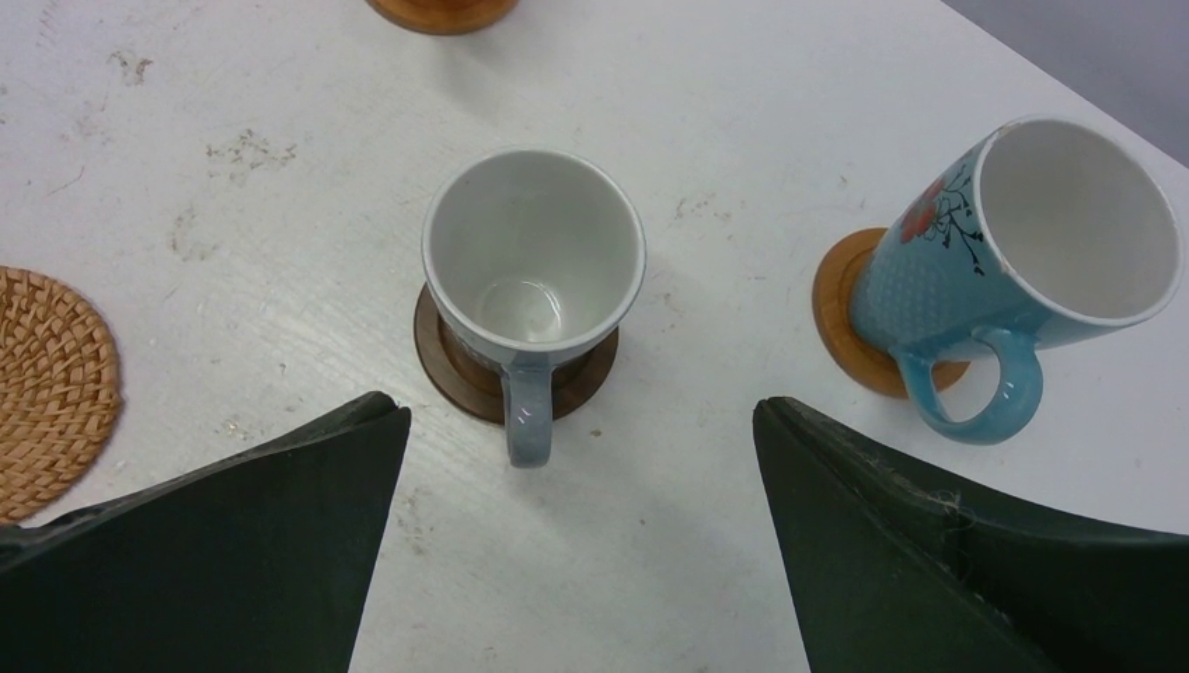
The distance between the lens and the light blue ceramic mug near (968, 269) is 8.3in.
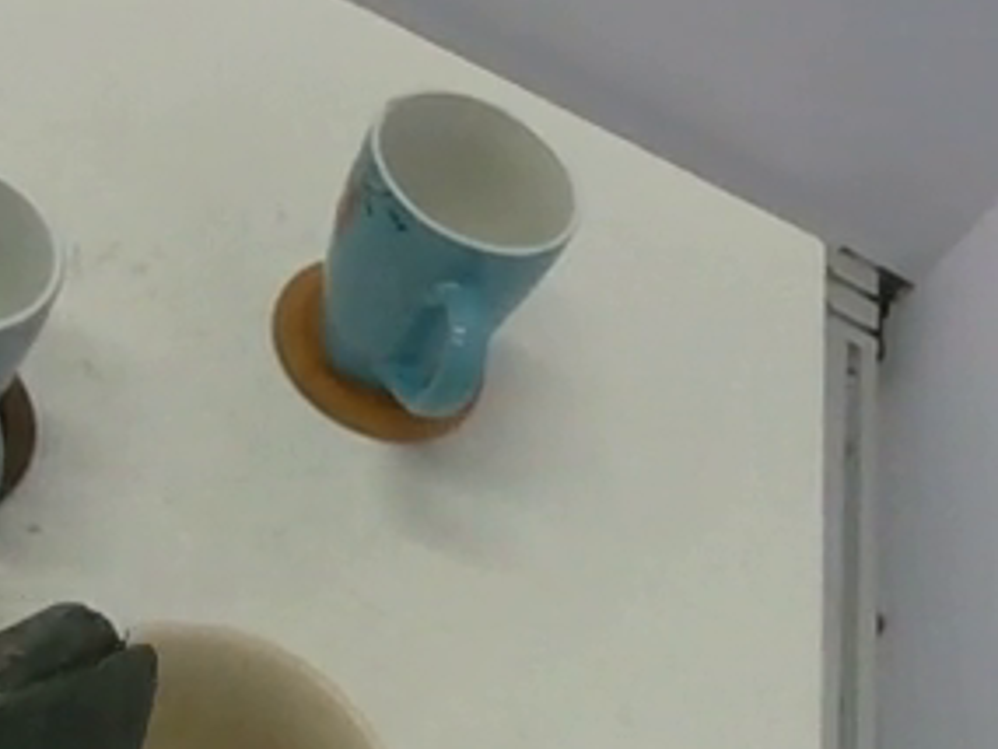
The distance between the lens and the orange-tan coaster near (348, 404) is 23.3in.
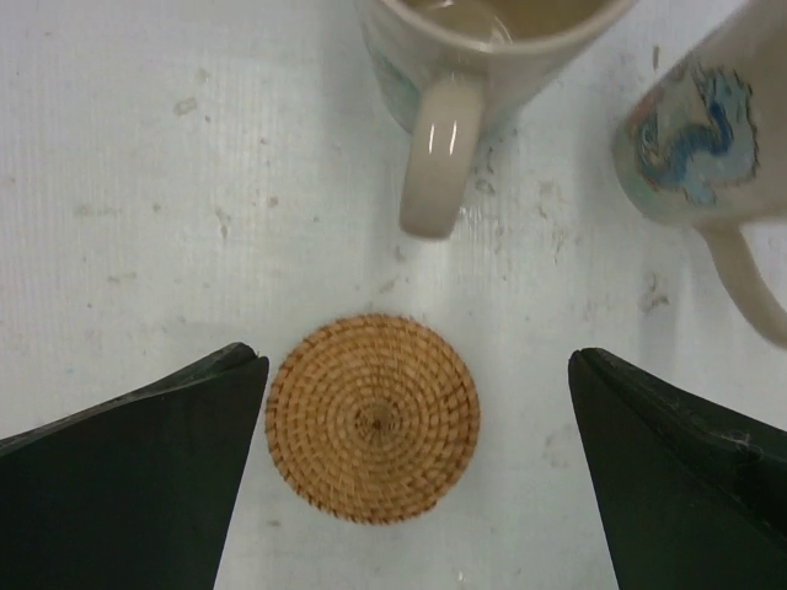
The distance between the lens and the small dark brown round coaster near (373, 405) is 10.6in.
